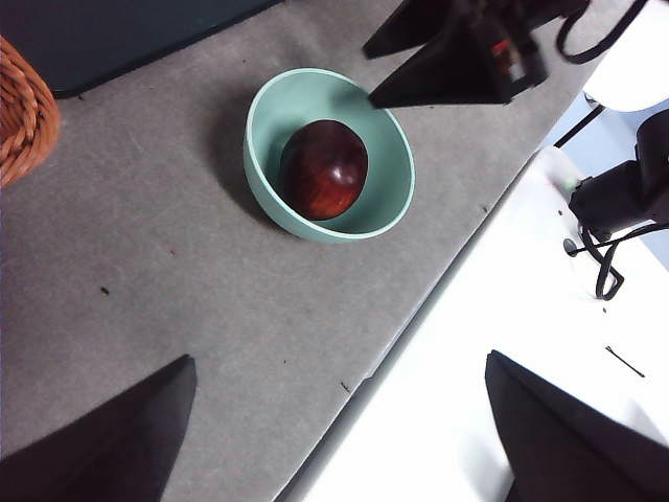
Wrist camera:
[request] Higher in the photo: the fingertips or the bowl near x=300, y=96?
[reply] The bowl near x=300, y=96 is higher in the photo.
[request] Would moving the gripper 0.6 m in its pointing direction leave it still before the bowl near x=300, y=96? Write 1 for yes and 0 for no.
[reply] 0
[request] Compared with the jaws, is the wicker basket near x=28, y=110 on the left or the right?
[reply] Should be left.
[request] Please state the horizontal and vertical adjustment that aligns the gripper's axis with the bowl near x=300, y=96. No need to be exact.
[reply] Shift 0.03 m left and 0.06 m up.
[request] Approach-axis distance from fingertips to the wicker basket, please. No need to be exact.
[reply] It's 0.12 m.
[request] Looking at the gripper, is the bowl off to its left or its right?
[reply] For the bowl, it's left.
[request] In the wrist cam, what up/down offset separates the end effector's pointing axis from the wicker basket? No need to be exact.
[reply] Go 0.06 m up.
